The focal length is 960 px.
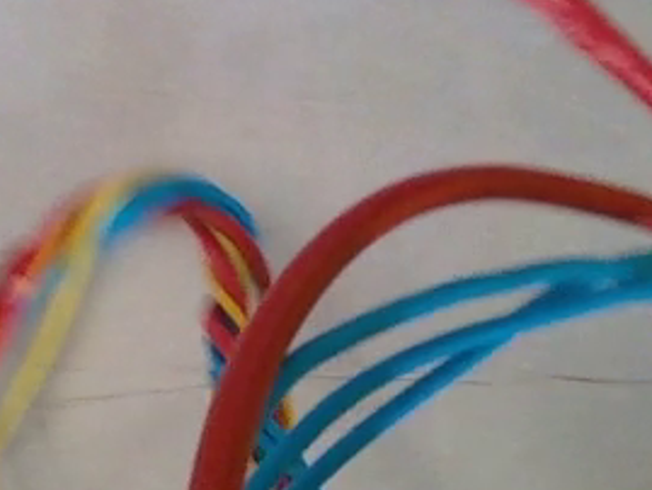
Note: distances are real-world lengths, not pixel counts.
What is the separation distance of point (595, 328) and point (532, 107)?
3.9cm

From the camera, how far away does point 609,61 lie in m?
0.169

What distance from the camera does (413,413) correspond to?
16.8 centimetres

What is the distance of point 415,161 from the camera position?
176 mm

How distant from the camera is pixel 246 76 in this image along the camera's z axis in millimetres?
188

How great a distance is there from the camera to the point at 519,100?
17.3 cm

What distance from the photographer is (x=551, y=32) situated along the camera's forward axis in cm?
17.4

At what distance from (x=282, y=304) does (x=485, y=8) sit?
12.1 centimetres

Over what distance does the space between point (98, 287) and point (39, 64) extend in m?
0.052

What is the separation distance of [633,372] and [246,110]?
83 mm

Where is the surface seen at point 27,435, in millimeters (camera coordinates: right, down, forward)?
(-61, 39, 188)

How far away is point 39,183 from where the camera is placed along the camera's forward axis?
19.8 centimetres

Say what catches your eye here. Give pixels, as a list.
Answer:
- red cable (224,442)

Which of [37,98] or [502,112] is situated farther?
[37,98]

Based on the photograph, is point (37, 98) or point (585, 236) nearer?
point (585, 236)

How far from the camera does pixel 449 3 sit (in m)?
0.180

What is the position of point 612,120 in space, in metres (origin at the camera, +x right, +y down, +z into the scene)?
(0.046, -0.020, 0.169)
